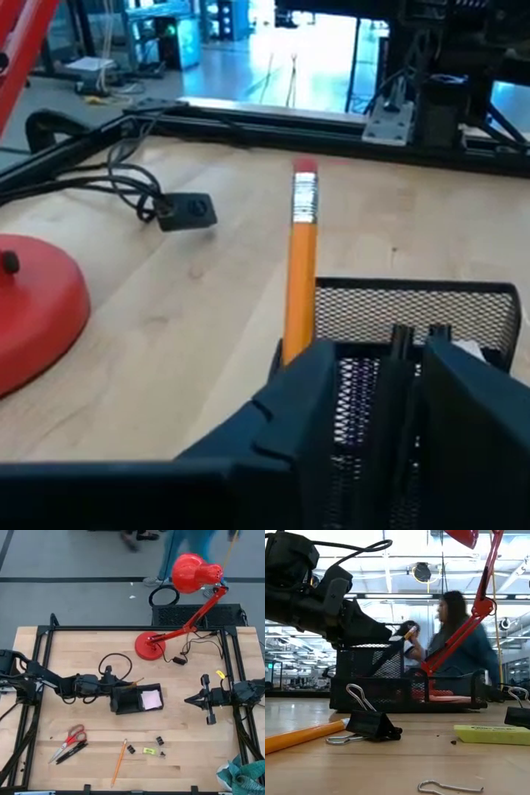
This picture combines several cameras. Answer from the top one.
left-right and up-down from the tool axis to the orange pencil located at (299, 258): Left 2.0 cm, up 0.8 cm
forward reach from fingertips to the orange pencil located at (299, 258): 4.6 cm
